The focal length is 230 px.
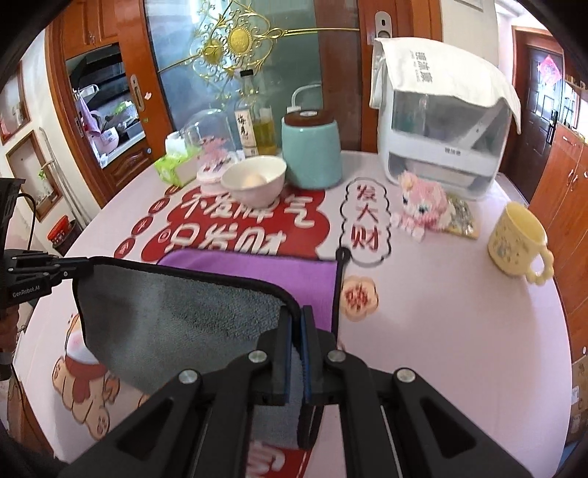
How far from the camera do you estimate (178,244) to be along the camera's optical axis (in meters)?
0.347

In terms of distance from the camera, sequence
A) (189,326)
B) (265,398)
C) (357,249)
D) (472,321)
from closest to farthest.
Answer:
(265,398) → (189,326) → (472,321) → (357,249)

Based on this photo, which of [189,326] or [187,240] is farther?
[187,240]

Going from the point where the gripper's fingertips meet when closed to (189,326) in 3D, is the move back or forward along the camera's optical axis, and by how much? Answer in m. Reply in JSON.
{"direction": "forward", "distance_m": 0.021}

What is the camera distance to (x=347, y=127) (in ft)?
1.628

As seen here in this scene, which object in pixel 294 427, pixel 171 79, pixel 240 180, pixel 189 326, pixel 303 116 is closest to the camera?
pixel 294 427

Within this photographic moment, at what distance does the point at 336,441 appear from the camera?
150mm

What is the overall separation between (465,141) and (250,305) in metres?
0.424

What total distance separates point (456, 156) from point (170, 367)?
0.486 meters

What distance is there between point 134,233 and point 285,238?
1.097ft

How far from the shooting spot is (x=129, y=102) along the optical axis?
1071 mm

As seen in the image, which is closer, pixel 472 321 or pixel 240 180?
pixel 472 321

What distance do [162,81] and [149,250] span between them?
1.900ft

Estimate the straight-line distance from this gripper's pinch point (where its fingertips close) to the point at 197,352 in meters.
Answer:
0.084

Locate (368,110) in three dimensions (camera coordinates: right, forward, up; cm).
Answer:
(17.6, 43.9, 34.1)

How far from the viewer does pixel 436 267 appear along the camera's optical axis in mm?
265

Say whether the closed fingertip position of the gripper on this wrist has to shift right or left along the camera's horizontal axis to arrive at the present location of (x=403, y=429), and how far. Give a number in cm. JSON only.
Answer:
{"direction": "right", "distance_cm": 3.1}

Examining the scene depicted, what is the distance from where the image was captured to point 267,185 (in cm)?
33.0

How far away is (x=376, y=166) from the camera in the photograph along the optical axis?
45.4 cm

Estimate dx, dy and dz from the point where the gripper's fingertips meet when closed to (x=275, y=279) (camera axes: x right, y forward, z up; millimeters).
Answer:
(-26, 148, 3)

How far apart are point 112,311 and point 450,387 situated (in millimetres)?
365

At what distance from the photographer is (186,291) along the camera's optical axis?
0.162 metres

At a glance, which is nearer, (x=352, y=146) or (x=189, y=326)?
(x=189, y=326)

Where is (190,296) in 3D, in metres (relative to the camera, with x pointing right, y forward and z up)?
(-0.082, 0.160, -0.034)

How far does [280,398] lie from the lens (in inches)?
2.46

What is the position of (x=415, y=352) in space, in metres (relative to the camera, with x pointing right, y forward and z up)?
(0.129, 0.198, -0.107)

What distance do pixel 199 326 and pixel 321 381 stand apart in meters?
0.114
